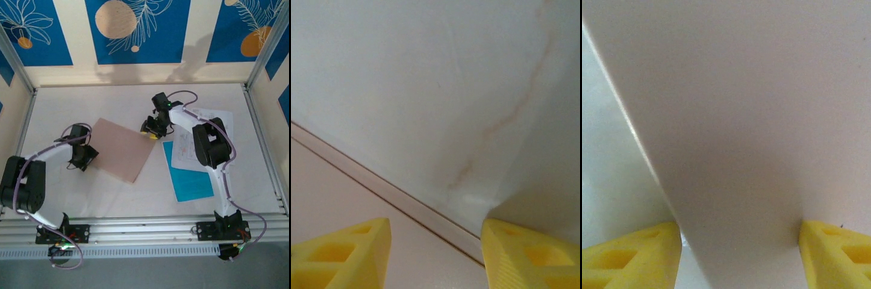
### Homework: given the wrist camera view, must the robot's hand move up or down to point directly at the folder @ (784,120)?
up

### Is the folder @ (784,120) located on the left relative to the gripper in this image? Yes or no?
no

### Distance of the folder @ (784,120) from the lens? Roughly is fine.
9 centimeters

